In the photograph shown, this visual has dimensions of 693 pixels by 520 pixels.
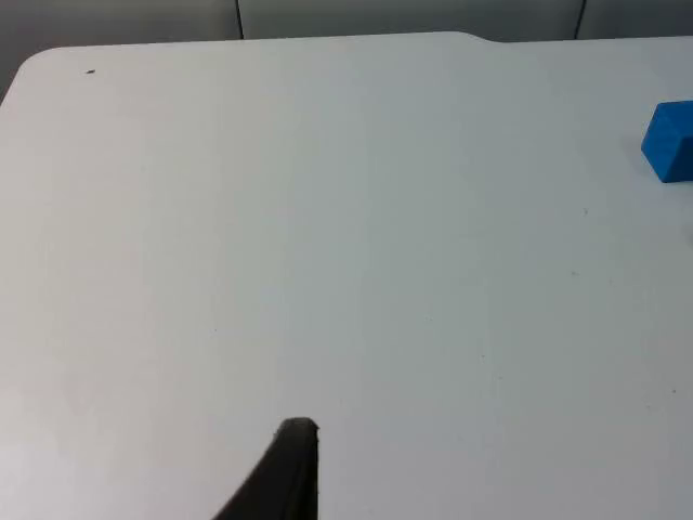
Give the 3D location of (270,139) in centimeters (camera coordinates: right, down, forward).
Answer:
(-7.9, -13.0, 65.3)

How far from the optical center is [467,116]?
26.32 inches

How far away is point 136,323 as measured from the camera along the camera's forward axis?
508 mm

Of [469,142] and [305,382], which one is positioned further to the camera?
[469,142]

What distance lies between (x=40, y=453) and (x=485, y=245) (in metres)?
0.363

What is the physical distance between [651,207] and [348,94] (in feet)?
1.038

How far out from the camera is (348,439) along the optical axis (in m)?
0.440

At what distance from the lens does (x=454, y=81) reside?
0.708m

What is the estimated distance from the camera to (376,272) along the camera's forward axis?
0.534 metres

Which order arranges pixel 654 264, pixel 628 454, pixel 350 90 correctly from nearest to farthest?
1. pixel 628 454
2. pixel 654 264
3. pixel 350 90

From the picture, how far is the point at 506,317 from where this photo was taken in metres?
0.500

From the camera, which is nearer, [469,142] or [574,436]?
[574,436]

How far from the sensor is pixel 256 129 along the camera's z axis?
2.177ft

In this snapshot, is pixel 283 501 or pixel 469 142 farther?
pixel 469 142

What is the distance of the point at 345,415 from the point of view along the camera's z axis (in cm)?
45.1

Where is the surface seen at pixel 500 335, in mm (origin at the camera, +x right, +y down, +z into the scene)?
(111, 47, 490)

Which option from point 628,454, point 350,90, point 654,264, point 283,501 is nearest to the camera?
point 283,501

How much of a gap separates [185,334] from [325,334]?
10.5 cm

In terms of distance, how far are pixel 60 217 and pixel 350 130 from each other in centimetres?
28.0

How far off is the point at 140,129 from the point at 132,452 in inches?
13.95

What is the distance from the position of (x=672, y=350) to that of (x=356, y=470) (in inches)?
9.57

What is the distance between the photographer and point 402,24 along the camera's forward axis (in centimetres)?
82.2

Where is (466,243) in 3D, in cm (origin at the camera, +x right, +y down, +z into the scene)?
(9.6, -2.4, 55.3)
